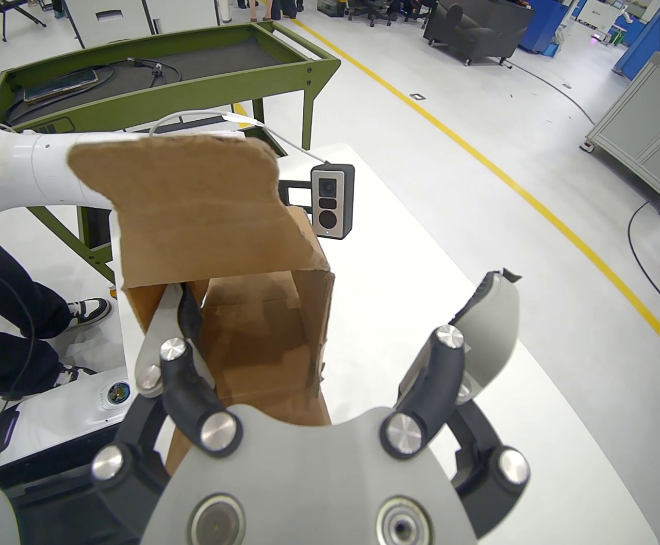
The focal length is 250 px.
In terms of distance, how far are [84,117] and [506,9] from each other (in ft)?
13.80

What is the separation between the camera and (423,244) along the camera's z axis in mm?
509

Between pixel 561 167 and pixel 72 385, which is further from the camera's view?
pixel 561 167

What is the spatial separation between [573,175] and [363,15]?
3.61m

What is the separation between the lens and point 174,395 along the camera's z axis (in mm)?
68

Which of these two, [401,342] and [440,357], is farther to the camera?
[401,342]

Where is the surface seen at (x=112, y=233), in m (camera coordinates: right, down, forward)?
(-0.416, -0.062, 0.487)

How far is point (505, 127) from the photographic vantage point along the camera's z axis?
209.8 cm

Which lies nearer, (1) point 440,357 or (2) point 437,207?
(1) point 440,357

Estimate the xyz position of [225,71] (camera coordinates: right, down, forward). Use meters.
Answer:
(-0.226, -0.463, 0.574)

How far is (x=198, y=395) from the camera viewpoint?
0.07 m

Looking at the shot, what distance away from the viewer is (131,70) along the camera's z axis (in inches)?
21.40

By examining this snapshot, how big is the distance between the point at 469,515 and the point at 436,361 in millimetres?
35

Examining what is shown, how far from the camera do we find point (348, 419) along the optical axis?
0.35 metres

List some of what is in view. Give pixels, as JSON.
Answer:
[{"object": "carton", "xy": [258, 319]}]

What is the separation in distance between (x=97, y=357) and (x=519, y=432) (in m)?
1.17

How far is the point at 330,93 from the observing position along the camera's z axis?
211.5 centimetres

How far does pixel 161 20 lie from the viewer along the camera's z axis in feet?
3.41
